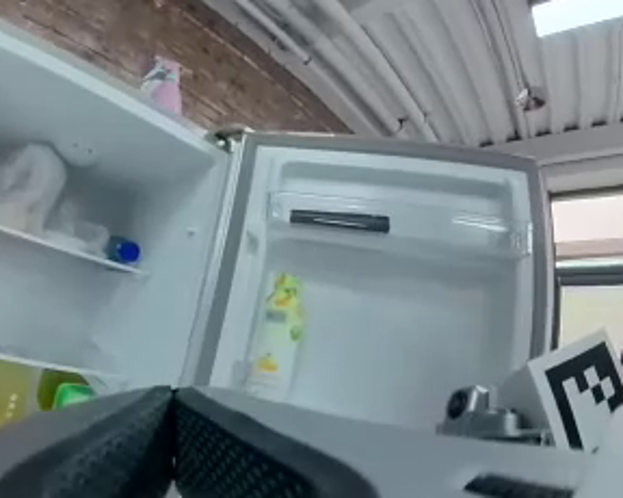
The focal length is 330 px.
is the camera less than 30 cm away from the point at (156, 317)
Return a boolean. false
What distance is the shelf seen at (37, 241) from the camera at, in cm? About 45.2 cm from the camera.
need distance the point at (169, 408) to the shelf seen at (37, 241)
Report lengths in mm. About 575 mm.
